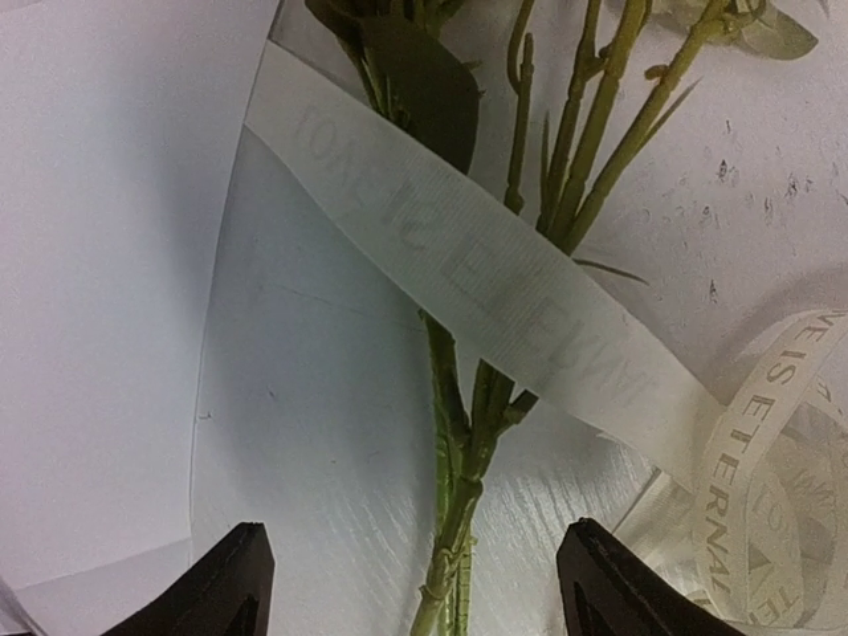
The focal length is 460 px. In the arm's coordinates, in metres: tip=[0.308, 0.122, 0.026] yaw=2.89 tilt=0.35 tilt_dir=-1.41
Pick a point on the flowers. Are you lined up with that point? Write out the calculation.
Flowers: at (457, 451)
Spot straight below the gripper: (427, 534)
Error right in the picture ≈ 0.007 m
Error up in the picture ≈ 0.024 m
Picture right, in the arm's axes = (cos(yaw), sin(yaw)) = (cos(2.89), sin(2.89)) = (-0.969, 0.249)
Picture up, in the arm's axes = (-sin(yaw), cos(yaw)) = (-0.249, -0.969)
Move = error right · picture right + error up · picture up = 0.007 · (-0.969, 0.249) + 0.024 · (-0.249, -0.969) = (-0.013, -0.022) m
New position = tip + move = (0.308, 0.122) + (-0.013, -0.022) = (0.295, 0.100) m
Length of the move = √((-0.013)² + (-0.022)²) = 0.026 m
Lined up (within 0.02 m)? 0.026 ≥ 0.02, so no
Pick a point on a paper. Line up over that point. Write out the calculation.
Paper: at (93, 266)
Spot straight below the gripper: (427, 534)
Error right in the picture ≈ -0.120 m
Error up in the picture ≈ 0.064 m
Picture right, in the arm's axes = (cos(yaw), sin(yaw)) = (cos(2.89), sin(2.89)) = (-0.969, 0.249)
Picture up, in the arm's axes = (-sin(yaw), cos(yaw)) = (-0.249, -0.969)
Move = error right · picture right + error up · picture up = -0.120 · (-0.969, 0.249) + 0.064 · (-0.249, -0.969) = (0.100, -0.092) m
New position = tip + move = (0.308, 0.122) + (0.100, -0.092) = (0.408, 0.030) m
Length of the move = √(0.100² + (-0.092)²) = 0.136 m
Already lined up (within 0.02 m)? 0.136 ≥ 0.02, so no
